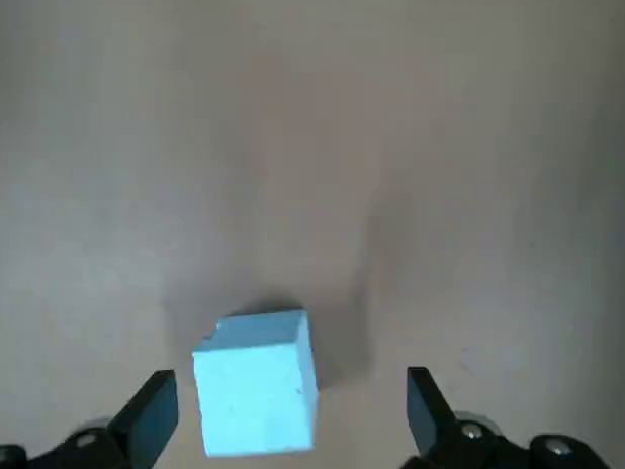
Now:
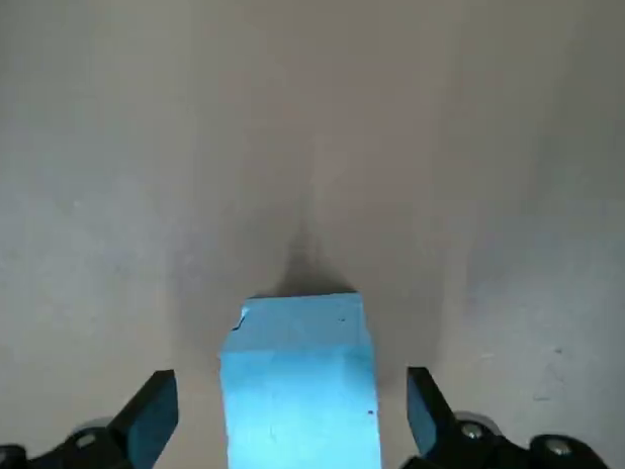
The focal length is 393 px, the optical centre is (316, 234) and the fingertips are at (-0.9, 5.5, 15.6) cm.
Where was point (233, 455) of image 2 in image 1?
[204, 428]
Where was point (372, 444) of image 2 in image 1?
[301, 415]
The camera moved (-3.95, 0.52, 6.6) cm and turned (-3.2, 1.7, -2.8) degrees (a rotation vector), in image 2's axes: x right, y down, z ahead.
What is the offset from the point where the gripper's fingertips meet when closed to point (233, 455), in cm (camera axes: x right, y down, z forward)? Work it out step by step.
In image 1: (204, 428)
Lens distortion: small
Corrected for the turn = (204, 428) rotated by (3.2, -1.7, 2.8) degrees = (186, 397)
Shift in y = 397 - 455 = -58 px
Pixels from centre = 397 - 234 = 163 px
Depth = (focal length · move down - pixels from centre · move ahead) / shift = (393 · 0.52 - 163 · 6.6) / (-58) = (204.36 - 1075.8) / (-58) = -871.44 / (-58) = 15.0 cm
Right of the camera ≈ -3.3 cm
Down from the camera ≈ 8.5 cm
Offset = (right, down, depth) - fingertips = (-3.3, 8.5, 15.0) - (-0.9, 5.5, 15.6) = (-2.4, 3.0, -0.6) cm
Is that point where the fingertips would close? no
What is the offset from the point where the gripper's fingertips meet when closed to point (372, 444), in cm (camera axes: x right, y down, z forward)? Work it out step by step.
In image 1: (301, 415)
Lens distortion: small
Corrected for the turn = (301, 415) rotated by (3.2, -1.7, 2.8) degrees = (282, 388)
Shift in x = 282 - 372 = -90 px
Pixels from centre = 282 - 316 = -34 px
Depth = (focal length · move right - pixels from centre · move ahead) / shift = (393 · (-3.95) - (-34) · 6.6) / (-90) = (-1552.35 - (-224.4)) / (-90) = -1327.95 / (-90) = 14.8 cm
Right of the camera = (x - centre x) · depth / focal length = (372 - 316) · 14.8 / 393 = 2.1 cm
Down from the camera = (y - centre y) · depth / focal length = (444 - 234) · 14.8 / 393 = 7.9 cm
Offset = (right, down, depth) - fingertips = (2.1, 7.9, 14.8) - (-0.9, 5.5, 15.6) = (3.0, 2.4, -0.8) cm
Is that point where the fingertips would close? no
